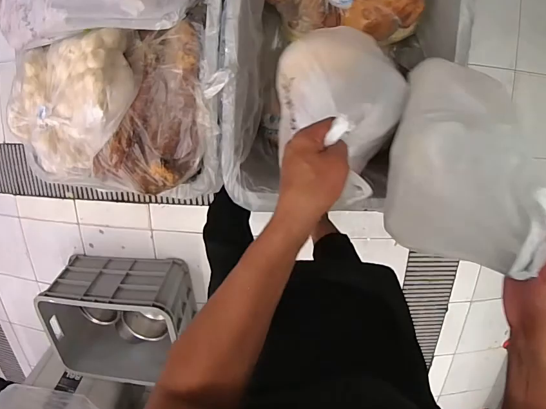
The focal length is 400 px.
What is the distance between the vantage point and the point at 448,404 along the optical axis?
1.73 metres

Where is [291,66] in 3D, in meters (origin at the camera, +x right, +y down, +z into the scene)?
(0.023, -0.188, 0.521)

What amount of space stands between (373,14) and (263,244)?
0.43 metres

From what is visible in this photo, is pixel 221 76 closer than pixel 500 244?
No

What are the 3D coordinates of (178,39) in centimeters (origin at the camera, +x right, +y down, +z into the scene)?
(-14.6, -24.1, 54.4)

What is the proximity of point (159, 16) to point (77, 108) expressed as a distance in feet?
0.59

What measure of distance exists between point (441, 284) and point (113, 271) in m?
1.21

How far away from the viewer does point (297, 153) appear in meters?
0.40

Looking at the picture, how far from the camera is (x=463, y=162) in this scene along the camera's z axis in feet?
1.09

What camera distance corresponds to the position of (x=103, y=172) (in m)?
0.57

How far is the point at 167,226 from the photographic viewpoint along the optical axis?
1356 mm

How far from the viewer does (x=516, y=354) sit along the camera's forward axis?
0.30 m

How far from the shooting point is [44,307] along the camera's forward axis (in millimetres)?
1212

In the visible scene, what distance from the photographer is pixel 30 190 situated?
1.34 metres

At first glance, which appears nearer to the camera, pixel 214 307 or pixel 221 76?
pixel 214 307

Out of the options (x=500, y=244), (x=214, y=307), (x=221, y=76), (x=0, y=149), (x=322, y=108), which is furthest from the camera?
(x=0, y=149)

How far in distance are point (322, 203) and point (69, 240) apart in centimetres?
134.4

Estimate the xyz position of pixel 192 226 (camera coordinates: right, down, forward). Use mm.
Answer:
(-277, 79, 1348)

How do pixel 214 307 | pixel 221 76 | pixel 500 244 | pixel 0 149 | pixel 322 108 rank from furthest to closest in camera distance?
pixel 0 149, pixel 221 76, pixel 322 108, pixel 214 307, pixel 500 244

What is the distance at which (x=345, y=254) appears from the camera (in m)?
1.01

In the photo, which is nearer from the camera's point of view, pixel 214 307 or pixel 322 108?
pixel 214 307

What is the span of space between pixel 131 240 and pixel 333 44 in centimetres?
113.6

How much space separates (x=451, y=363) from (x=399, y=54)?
1441 mm
